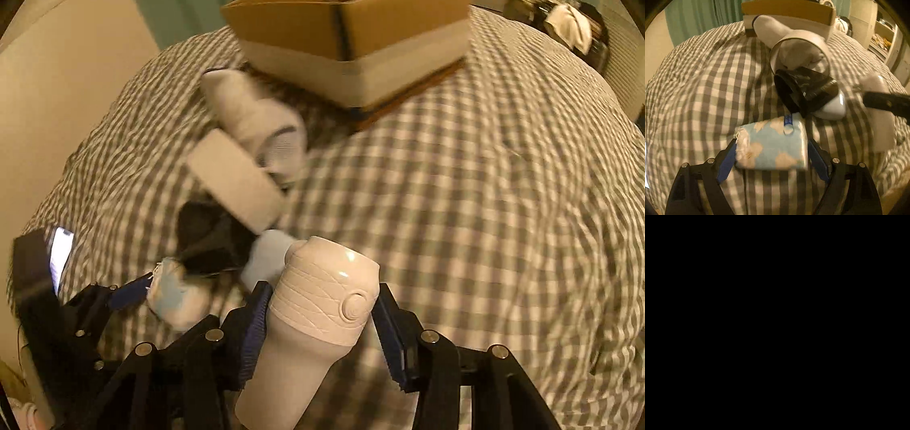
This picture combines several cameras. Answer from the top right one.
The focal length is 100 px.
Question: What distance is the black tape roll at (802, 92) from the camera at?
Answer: 3.3 inches

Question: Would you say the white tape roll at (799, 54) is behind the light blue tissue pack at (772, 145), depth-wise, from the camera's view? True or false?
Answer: True

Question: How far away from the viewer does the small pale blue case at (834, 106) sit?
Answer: 4.1 inches

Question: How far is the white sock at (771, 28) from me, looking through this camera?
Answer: 4.6 inches

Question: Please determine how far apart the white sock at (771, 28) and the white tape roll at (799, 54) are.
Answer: 2.6 inches

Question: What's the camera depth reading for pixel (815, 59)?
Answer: 4.4 inches

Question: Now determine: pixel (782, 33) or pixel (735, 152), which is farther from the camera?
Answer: Pixel (782, 33)

